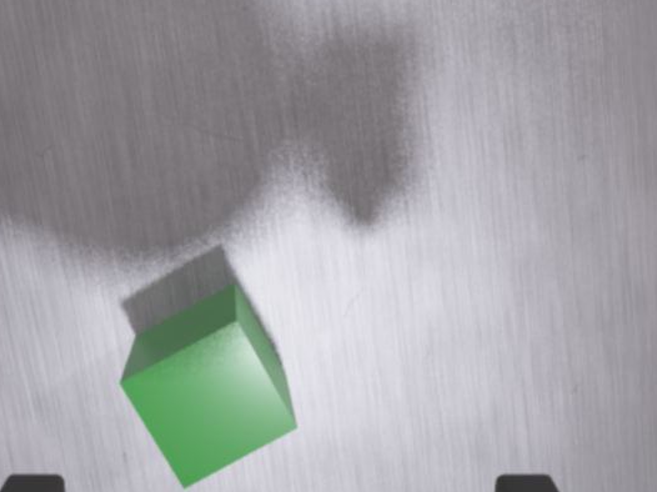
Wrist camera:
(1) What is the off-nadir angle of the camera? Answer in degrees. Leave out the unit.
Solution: 16
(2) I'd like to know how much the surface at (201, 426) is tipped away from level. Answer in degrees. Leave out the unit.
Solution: 0
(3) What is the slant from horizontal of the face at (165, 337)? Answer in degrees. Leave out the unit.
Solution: 90
